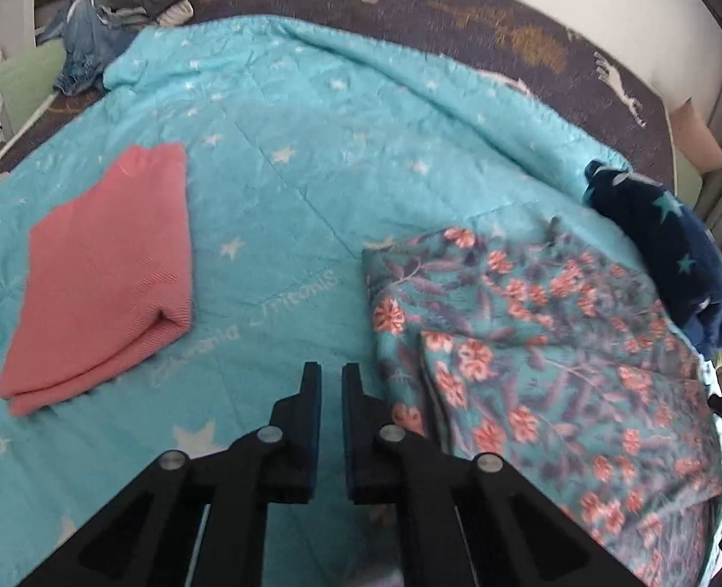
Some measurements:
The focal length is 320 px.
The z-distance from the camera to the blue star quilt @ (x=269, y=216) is 216 millimetres.
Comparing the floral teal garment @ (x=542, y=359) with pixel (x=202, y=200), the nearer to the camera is the floral teal garment @ (x=542, y=359).
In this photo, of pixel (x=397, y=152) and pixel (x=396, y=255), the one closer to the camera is pixel (x=396, y=255).
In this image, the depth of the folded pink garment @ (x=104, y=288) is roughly 160 millimetres.
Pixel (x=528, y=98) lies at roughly 561 millimetres from the camera.
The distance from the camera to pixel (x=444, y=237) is 179 millimetres.
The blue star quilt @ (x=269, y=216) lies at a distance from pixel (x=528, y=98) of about 702 millimetres.
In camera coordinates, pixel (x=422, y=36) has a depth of 593 millimetres.
